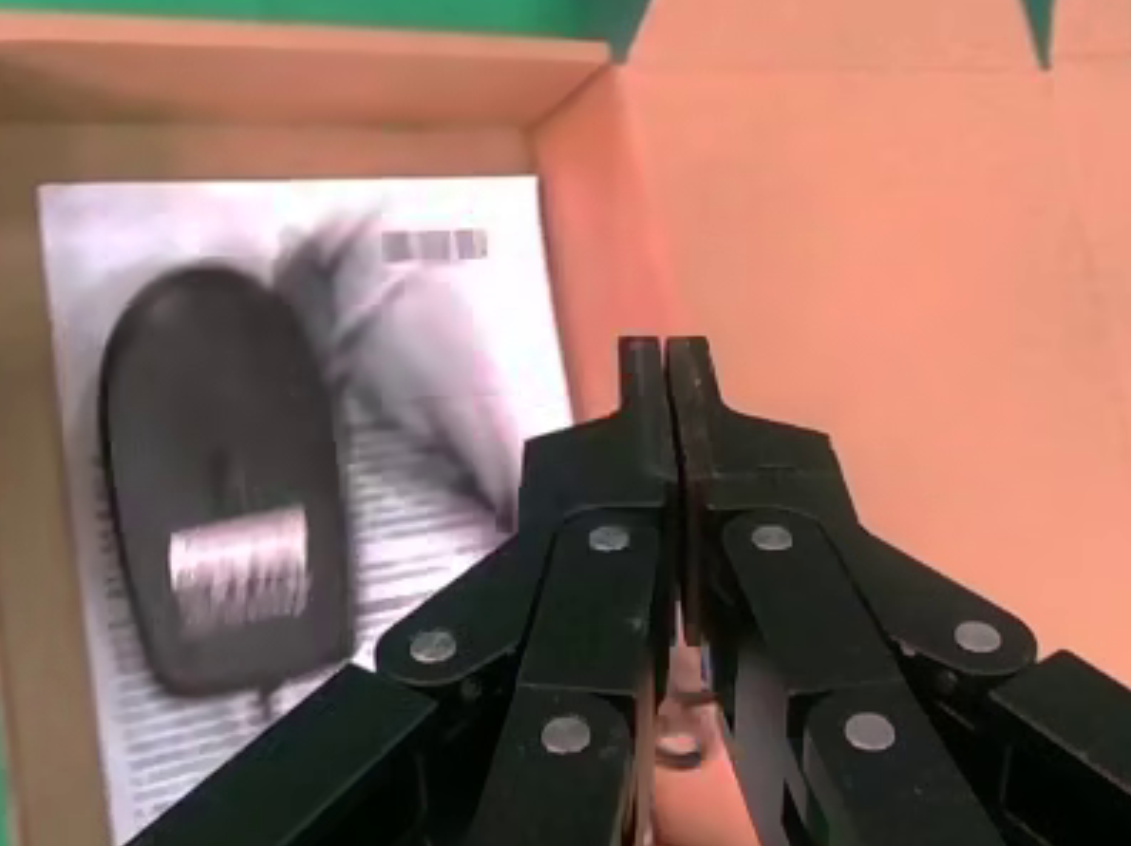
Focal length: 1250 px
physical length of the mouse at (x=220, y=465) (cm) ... 11.1
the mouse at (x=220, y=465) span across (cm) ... 5.9
